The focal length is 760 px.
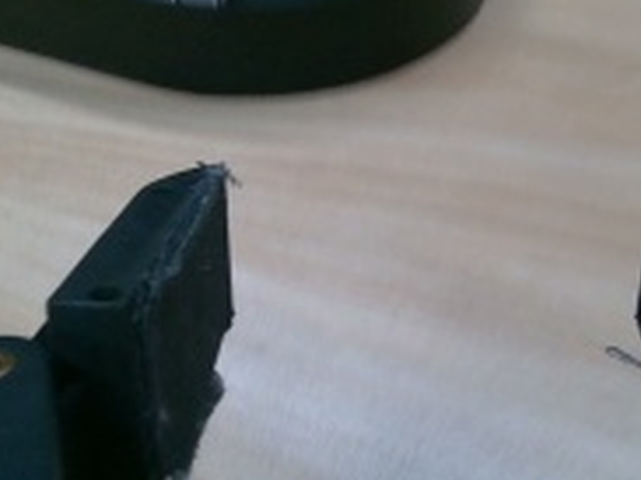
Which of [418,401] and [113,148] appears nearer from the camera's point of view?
[418,401]

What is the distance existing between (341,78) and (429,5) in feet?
0.102

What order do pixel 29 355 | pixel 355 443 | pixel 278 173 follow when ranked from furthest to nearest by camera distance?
1. pixel 278 173
2. pixel 355 443
3. pixel 29 355

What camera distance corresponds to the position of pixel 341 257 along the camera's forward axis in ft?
0.562

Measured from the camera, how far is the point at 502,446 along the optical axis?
0.141m

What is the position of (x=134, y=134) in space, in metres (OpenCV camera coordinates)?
(-0.047, -0.027, 0.199)

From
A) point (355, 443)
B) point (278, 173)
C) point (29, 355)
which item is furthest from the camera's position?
point (278, 173)

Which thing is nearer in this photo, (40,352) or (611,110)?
(40,352)

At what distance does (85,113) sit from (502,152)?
0.110 metres

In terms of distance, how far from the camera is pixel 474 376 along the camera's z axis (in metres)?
0.151

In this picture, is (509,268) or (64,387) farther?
(509,268)

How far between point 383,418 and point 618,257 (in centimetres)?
6.7

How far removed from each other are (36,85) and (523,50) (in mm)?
140

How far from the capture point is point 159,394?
7.4cm

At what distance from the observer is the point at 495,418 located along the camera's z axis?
14.5cm

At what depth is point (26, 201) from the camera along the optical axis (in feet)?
0.605

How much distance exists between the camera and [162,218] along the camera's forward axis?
8.7 centimetres

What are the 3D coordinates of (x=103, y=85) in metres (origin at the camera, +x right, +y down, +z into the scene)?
(-0.060, -0.043, 0.212)

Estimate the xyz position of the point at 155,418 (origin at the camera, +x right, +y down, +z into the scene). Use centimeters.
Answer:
(-1.5, 1.7, 7.3)

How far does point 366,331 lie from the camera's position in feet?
0.520

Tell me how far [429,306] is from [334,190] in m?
0.040

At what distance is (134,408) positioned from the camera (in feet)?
0.236
